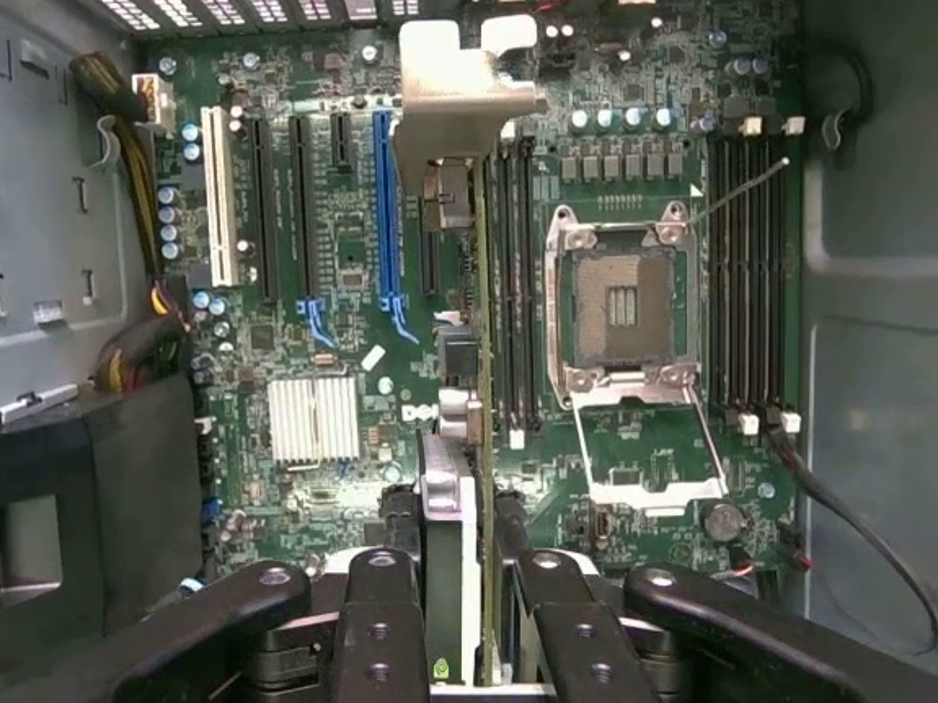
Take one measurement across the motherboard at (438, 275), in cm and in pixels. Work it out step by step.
Real size ≈ 30.6 cm
Endpoints: (188, 283), (798, 264)
Size in the image = √((798 − 188)² + (283 − 264)²) = 610 px
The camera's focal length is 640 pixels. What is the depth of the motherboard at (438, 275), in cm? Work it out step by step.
Distance = focal length × real size ÷ size in the image = 640 × 30.6 ÷ 610 = 32.1 cm
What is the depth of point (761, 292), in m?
0.319
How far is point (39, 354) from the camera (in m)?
0.231
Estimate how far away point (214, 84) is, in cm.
31.7
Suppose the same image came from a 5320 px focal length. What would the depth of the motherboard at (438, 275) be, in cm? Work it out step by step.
Distance = focal length × real size ÷ size in the image = 5320 × 30.6 ÷ 610 = 266.9 cm
